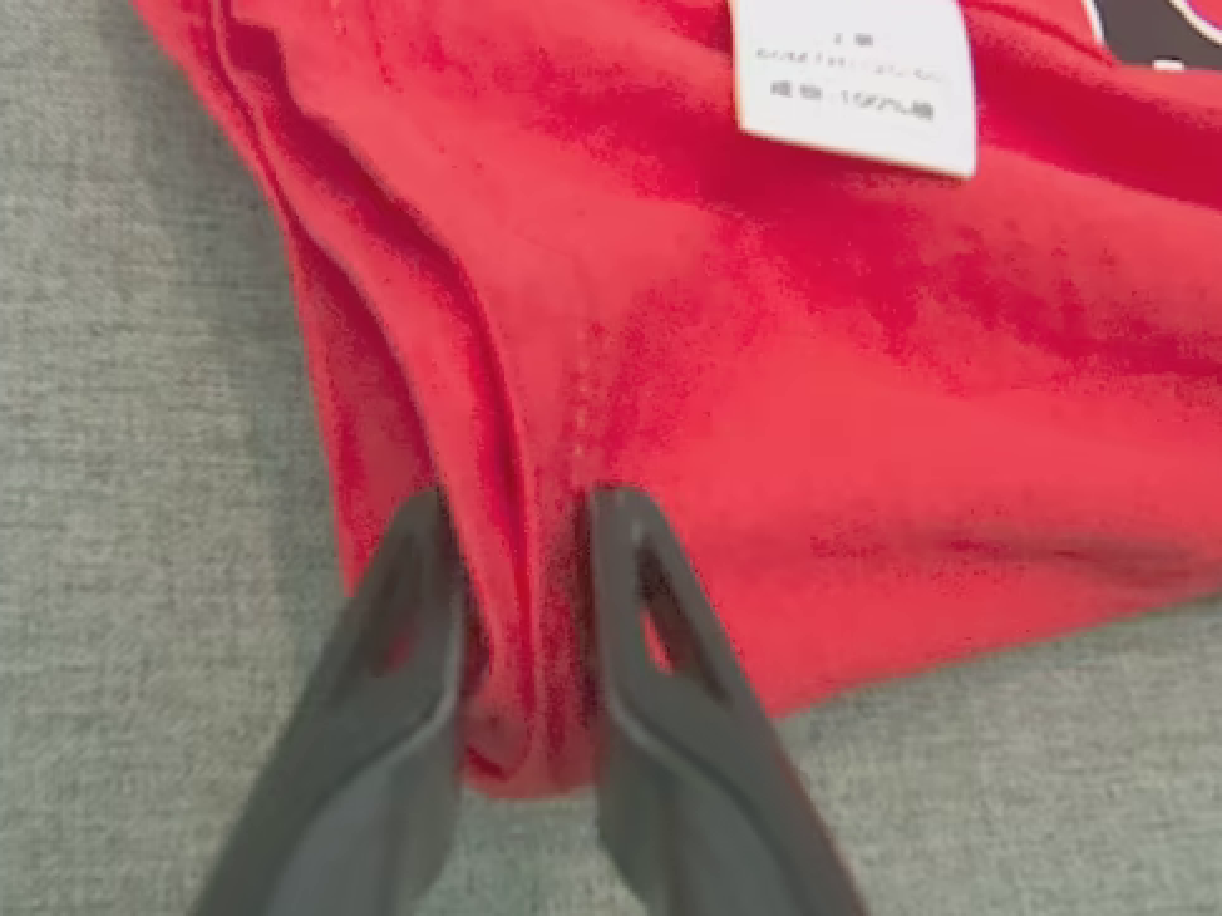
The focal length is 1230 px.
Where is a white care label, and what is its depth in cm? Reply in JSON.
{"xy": [851, 61], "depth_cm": 14.4}
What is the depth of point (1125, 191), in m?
0.15
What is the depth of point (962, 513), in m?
0.14
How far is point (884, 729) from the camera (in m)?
0.15
